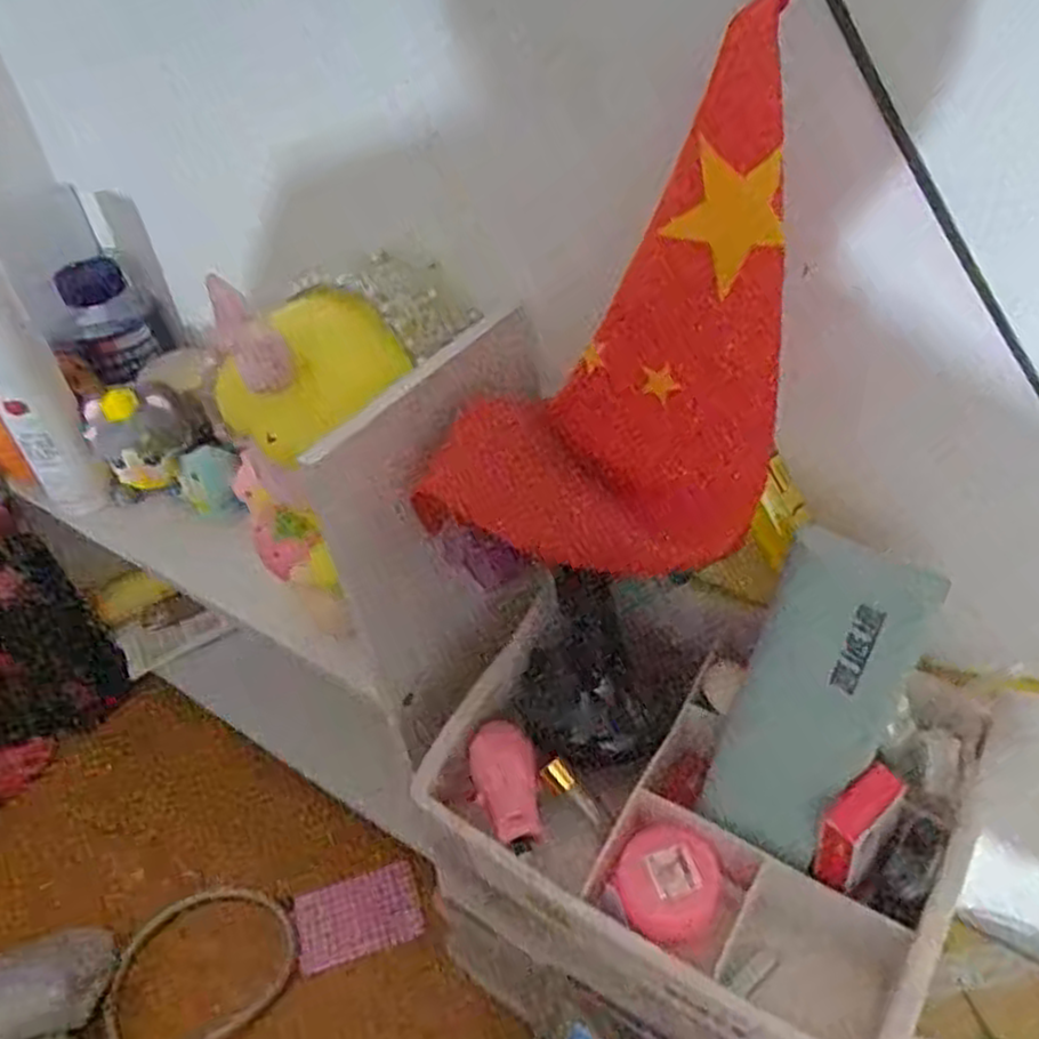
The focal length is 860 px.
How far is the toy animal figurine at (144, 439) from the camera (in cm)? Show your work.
Endpoints: (85, 436), (191, 436)
True span ~ 7.3 cm
Span in the image = 191 - 85 = 106 px
Depth = focal length * true span / span in the image = 860 * 7.3 / 106 = 59.2 cm
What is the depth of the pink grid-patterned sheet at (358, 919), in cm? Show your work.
Endpoints: (297, 938), (419, 895)
True span ~ 9.2 cm
Span in the image = sqrt((419 - 297)**2 + (938 - 895)**2) = 129 px
Depth = focal length * true span / span in the image = 860 * 9.2 / 129 = 61.3 cm
